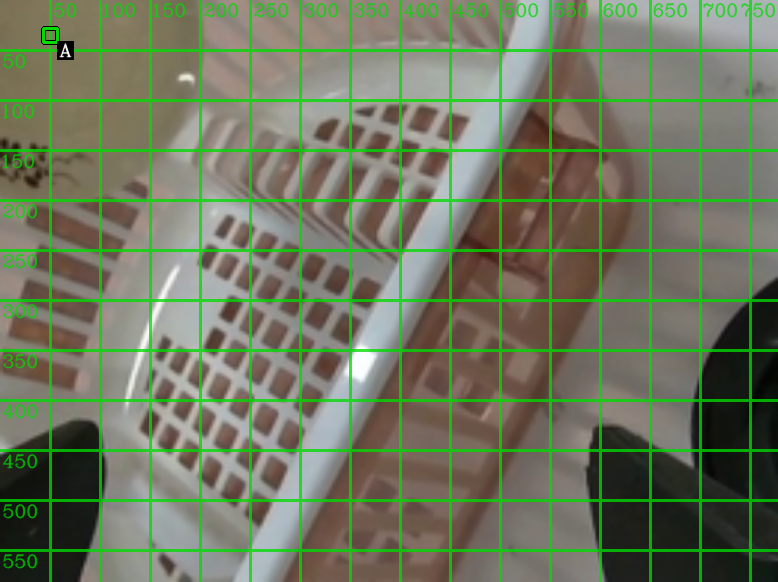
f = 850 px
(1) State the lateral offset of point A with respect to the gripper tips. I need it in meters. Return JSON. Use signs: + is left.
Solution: {"left_m": 0.148}
